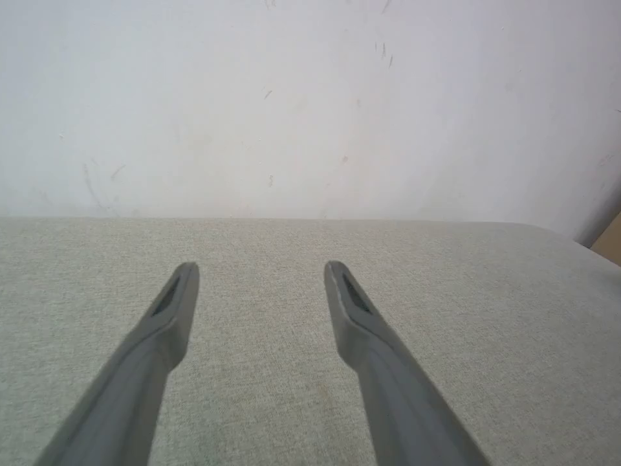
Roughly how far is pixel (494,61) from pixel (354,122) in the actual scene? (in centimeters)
27 centimeters
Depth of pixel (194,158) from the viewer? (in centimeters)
44 centimeters
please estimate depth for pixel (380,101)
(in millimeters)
509 millimeters
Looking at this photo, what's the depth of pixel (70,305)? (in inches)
8 inches
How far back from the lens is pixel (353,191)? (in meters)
0.59 meters
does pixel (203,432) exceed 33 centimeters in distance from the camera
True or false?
false
